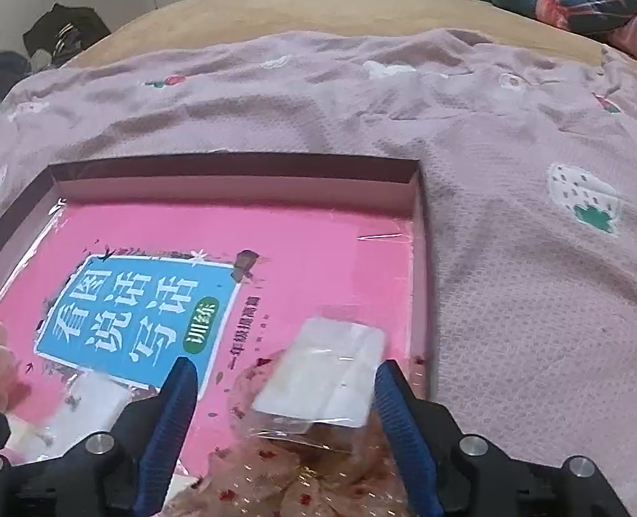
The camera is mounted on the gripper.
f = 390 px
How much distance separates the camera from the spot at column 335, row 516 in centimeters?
10.5 centimeters
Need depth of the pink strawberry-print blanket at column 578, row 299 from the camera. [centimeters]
18.3 centimeters
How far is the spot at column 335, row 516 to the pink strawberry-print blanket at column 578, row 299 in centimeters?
17.0 centimeters
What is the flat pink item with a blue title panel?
A Chinese workbook
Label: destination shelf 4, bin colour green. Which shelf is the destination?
Shelf 4
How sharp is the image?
The image is somewhat soft, with fine details smoothed over.
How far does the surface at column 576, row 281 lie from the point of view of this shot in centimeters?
19.0 centimeters
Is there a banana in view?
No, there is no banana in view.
